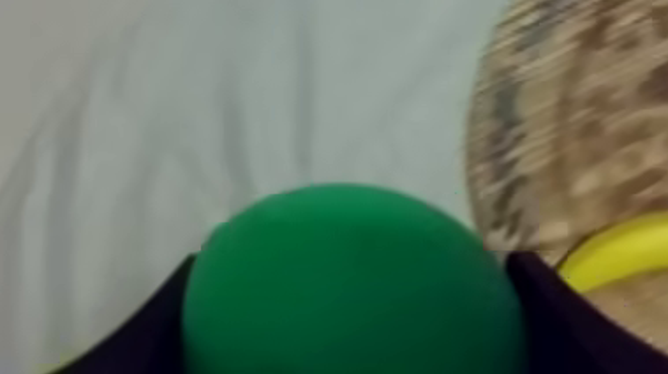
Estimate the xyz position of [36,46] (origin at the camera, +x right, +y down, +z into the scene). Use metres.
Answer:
(-0.218, -0.100, 0.458)

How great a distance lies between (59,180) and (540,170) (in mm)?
357

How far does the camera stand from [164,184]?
1.566 ft

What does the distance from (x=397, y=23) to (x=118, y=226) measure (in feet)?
0.81

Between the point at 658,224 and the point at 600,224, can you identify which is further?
the point at 600,224

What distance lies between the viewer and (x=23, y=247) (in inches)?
20.23

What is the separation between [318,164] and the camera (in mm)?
444

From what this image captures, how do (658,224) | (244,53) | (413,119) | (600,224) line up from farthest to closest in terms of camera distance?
(244,53), (413,119), (600,224), (658,224)

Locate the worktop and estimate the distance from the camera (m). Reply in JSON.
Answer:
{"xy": [13, 11], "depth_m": 0.420}

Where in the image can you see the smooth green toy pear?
[351, 304]

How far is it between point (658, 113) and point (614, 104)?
0.03m

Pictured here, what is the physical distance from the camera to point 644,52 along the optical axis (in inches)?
14.98

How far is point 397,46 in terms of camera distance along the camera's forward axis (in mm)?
431

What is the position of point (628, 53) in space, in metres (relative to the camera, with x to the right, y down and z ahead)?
(0.180, -0.079, 0.383)

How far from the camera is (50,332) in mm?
502

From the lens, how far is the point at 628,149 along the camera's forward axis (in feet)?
1.25

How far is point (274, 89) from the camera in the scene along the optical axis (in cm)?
45.6

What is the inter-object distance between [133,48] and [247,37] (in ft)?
0.32

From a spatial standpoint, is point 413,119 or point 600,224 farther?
point 413,119
